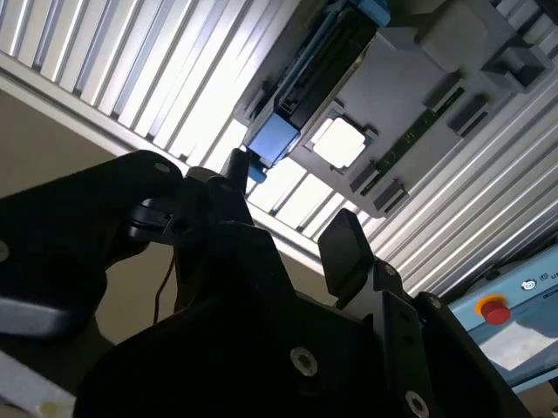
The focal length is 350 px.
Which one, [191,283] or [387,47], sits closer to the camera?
[191,283]

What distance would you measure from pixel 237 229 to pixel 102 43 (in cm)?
31.9

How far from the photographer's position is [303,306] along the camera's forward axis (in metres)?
0.08

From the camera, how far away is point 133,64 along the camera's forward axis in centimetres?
32.9

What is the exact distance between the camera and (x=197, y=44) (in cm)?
32.0

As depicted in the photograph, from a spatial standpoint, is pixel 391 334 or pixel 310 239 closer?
pixel 391 334

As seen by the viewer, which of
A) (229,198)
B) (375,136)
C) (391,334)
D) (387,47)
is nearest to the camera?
(391,334)

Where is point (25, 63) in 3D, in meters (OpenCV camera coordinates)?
(-0.244, -0.140, 0.329)

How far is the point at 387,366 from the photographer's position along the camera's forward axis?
2.90 inches

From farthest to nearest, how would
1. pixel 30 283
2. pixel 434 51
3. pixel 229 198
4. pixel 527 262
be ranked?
pixel 527 262
pixel 434 51
pixel 229 198
pixel 30 283

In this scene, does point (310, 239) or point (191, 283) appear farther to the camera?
point (310, 239)

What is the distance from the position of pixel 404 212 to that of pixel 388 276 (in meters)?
0.31

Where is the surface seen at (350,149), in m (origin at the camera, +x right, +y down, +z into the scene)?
(0.072, -0.059, 0.346)

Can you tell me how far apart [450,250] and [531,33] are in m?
0.24

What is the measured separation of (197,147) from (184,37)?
10.7 cm

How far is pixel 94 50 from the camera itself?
1.060 ft

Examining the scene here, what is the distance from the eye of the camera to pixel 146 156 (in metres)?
0.10

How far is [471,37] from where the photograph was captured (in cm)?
18.8

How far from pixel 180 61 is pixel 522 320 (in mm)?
511

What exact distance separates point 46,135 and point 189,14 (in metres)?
0.20

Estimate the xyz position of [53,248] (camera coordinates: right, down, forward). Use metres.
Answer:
(-0.044, 0.008, 0.066)

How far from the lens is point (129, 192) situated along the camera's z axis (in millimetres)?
88

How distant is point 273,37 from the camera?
1.037 feet
